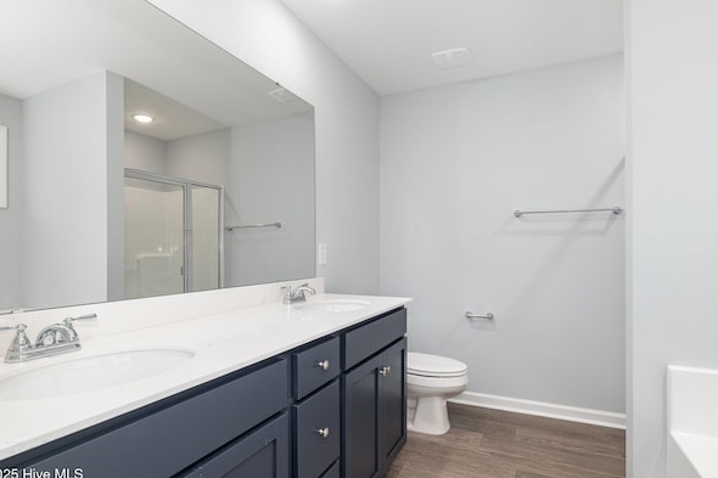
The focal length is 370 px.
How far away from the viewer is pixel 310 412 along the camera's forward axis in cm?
116

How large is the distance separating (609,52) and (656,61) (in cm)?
145

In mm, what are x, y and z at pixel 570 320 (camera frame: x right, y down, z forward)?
(1393, 537, 2413)

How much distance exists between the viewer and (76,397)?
693 mm

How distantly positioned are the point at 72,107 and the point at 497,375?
8.94ft

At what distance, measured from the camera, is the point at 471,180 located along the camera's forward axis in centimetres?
269

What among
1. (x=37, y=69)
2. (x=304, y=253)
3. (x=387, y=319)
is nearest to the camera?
(x=37, y=69)

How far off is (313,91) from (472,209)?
138cm

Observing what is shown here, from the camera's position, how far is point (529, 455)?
78.3 inches

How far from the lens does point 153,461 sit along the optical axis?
0.71 m

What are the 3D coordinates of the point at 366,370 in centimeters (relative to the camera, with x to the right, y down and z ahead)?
(3, 54, 152)

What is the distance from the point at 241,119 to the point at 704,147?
174 centimetres

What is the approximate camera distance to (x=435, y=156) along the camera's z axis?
2805mm

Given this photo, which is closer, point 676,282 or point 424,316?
point 676,282

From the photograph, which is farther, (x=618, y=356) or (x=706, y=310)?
(x=618, y=356)

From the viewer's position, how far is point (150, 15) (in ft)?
4.24

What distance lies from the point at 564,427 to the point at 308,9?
9.42ft

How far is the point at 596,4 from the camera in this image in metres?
1.88

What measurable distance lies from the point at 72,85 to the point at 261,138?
82cm

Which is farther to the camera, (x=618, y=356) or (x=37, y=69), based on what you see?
(x=618, y=356)

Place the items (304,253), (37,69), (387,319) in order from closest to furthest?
1. (37,69)
2. (387,319)
3. (304,253)

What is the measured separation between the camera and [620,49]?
2272mm

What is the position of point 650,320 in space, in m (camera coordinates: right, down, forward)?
(0.93, 0.26, 1.16)
